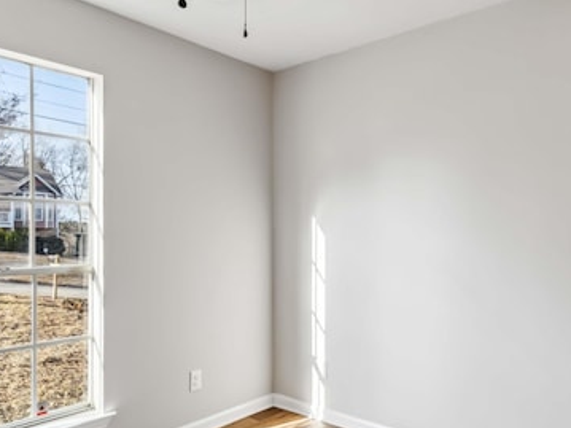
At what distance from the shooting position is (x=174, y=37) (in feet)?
10.4

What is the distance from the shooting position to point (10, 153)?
100 inches

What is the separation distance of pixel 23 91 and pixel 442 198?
229 centimetres

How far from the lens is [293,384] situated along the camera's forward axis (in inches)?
139

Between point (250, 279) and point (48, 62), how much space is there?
1.81 metres

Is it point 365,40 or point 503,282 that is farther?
point 365,40

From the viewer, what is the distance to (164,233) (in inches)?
119

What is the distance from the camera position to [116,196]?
282 cm

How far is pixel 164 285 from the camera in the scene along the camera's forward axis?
301cm

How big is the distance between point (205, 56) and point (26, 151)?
1.30m

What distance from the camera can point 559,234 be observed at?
2.39 metres

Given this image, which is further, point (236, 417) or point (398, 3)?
point (236, 417)

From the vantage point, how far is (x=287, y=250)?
366cm

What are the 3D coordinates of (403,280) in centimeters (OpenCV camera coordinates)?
(73, 42, 297)

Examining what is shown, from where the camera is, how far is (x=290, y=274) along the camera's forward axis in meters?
3.62

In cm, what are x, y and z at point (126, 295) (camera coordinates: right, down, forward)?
(-90, 47, 283)

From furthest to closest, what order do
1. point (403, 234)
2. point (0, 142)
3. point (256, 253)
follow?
point (256, 253), point (403, 234), point (0, 142)

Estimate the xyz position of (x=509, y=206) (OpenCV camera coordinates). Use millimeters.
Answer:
(1191, -38, 2568)

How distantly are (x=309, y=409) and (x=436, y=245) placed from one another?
1.53 meters

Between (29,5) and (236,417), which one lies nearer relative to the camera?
(29,5)

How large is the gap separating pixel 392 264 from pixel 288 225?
0.92 meters

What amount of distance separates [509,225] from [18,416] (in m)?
2.71

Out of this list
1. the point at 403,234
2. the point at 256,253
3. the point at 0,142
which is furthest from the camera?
the point at 256,253
